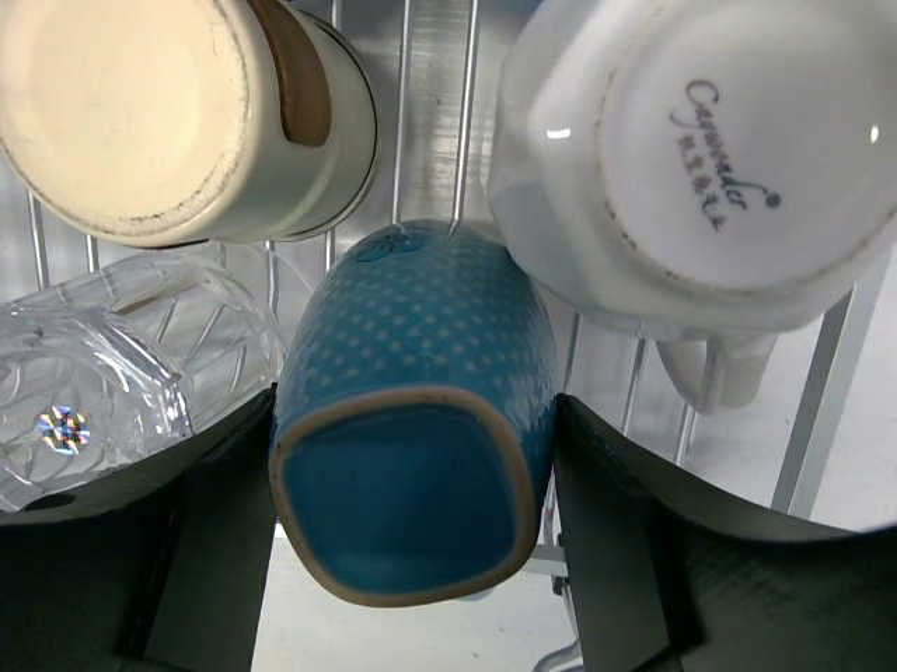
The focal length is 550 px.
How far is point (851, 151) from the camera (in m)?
0.07
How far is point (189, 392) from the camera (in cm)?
13.0
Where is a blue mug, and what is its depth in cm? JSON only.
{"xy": [409, 468], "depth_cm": 10.4}
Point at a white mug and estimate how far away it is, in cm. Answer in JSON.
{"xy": [166, 122], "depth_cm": 11.1}
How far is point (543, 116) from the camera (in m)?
0.08
